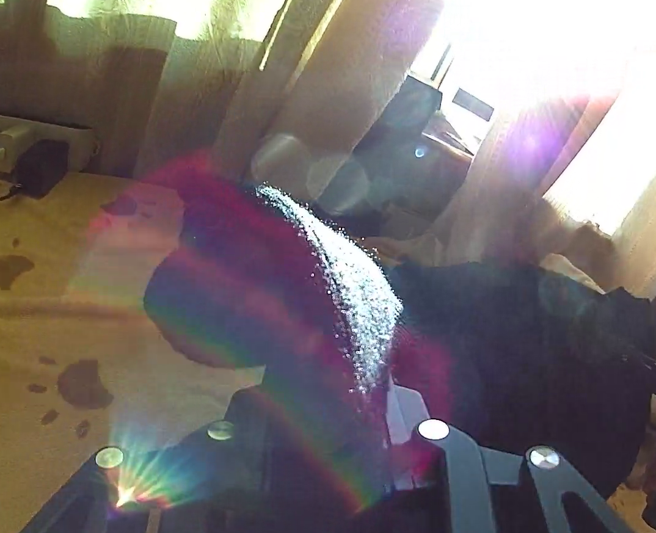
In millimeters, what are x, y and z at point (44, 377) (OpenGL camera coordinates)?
(-199, -79, -202)

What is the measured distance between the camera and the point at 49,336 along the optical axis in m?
0.225

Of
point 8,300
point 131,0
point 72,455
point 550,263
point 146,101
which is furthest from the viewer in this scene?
point 550,263

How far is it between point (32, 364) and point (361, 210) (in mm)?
401

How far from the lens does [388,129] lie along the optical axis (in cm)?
40.9

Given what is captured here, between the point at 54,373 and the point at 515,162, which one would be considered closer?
the point at 54,373

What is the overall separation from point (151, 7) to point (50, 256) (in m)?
0.261

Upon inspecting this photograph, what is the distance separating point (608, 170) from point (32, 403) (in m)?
0.774

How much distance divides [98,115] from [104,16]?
11.9 centimetres

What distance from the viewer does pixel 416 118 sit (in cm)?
40.1

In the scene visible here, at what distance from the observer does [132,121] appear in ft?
1.166

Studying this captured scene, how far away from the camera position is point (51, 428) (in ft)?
0.589

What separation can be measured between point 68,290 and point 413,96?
395mm

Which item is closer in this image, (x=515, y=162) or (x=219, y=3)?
(x=219, y=3)

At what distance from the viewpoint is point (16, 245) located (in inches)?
10.32

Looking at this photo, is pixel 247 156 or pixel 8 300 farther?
pixel 247 156

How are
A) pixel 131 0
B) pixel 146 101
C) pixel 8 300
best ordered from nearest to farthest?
pixel 8 300 → pixel 131 0 → pixel 146 101

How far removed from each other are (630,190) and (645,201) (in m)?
0.060

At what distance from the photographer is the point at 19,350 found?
0.667ft

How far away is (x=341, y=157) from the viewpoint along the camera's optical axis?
381 millimetres

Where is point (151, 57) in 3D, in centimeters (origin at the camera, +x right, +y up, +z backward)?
(-18.1, 21.4, -31.2)

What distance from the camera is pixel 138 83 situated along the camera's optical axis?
329mm

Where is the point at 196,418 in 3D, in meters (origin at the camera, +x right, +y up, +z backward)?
(-0.092, -0.107, -0.238)
